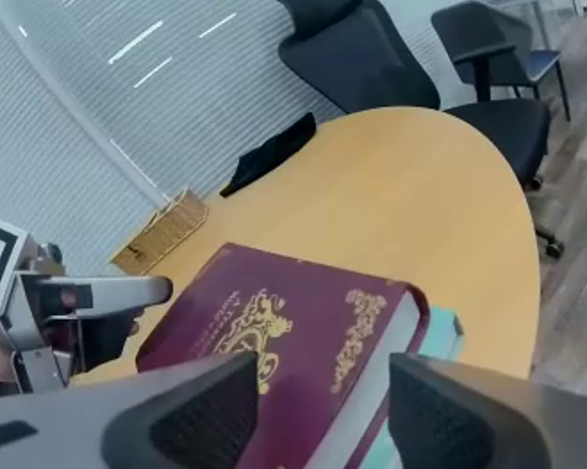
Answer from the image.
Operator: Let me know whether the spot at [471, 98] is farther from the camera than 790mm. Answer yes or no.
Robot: Yes.
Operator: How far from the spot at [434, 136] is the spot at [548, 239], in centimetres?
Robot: 74.2cm.
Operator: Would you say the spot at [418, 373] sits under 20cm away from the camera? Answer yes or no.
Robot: Yes.
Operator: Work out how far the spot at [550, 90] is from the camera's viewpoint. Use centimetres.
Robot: 112.9cm.
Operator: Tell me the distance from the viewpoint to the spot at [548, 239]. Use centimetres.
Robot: 67.2cm.
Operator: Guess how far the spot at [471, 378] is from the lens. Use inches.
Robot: 2.5in.
